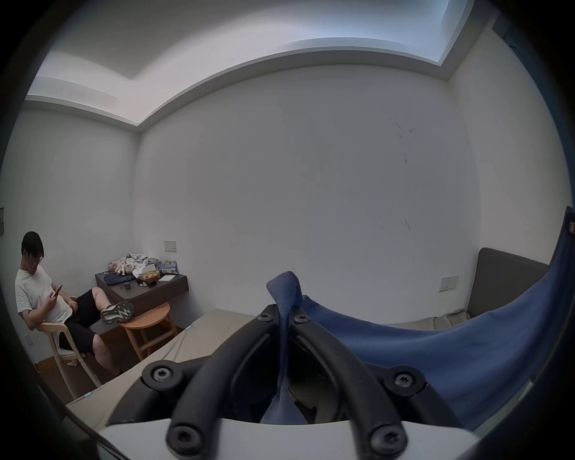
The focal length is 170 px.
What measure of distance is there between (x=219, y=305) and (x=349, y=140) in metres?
1.493

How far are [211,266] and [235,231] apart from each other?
1.172 feet

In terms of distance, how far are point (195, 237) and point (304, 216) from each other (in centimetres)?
85.2

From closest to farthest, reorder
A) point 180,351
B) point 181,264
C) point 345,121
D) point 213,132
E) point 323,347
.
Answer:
point 323,347 → point 180,351 → point 345,121 → point 213,132 → point 181,264

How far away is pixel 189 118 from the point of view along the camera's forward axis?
1149mm

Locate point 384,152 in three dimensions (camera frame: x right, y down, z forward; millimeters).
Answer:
(576, -471, 849)

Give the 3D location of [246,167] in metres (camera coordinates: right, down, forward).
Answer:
(-0.270, -0.418, 1.056)

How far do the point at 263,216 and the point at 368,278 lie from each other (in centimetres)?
75.0

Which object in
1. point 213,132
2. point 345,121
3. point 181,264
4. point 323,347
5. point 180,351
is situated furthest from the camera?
point 181,264

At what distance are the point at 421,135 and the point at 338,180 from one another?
679mm

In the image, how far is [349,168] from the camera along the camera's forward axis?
91.1 centimetres

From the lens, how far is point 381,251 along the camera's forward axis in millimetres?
901

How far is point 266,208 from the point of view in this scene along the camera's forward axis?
104.6 cm

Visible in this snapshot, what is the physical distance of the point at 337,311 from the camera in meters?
0.986

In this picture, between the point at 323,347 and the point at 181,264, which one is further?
the point at 181,264

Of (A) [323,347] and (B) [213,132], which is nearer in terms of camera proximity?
(A) [323,347]

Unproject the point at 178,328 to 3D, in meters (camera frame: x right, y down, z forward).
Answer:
(-1.139, 1.023, 1.355)

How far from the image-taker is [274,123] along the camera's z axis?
3.238 feet

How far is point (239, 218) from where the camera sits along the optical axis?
1.095m

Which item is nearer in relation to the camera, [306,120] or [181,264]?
[306,120]

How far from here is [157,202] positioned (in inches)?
51.03

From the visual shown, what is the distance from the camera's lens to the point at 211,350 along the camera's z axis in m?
0.735

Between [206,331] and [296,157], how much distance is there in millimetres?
1244
